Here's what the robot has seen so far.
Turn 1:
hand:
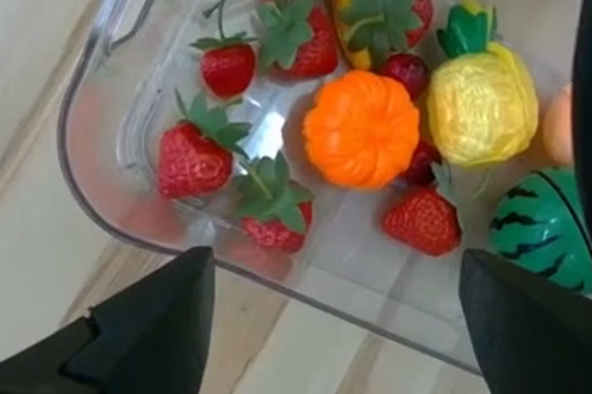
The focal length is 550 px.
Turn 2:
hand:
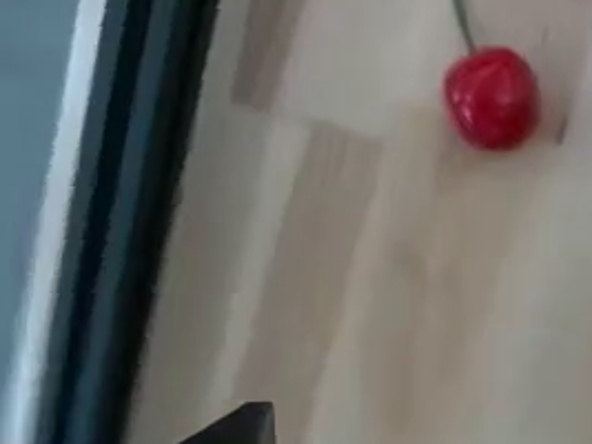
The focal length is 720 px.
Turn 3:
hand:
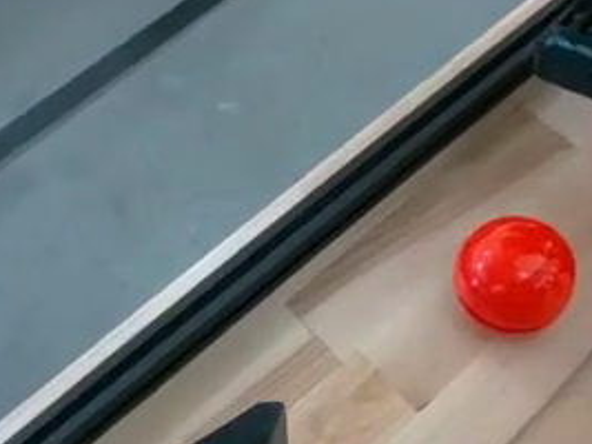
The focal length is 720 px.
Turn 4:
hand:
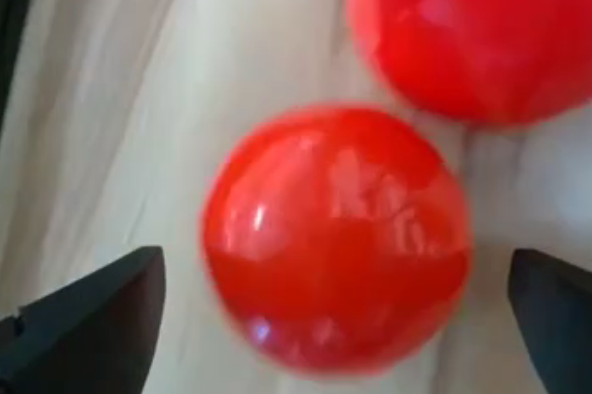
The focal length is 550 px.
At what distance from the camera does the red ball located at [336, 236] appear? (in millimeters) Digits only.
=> 97
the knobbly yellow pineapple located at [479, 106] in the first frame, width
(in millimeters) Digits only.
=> 43
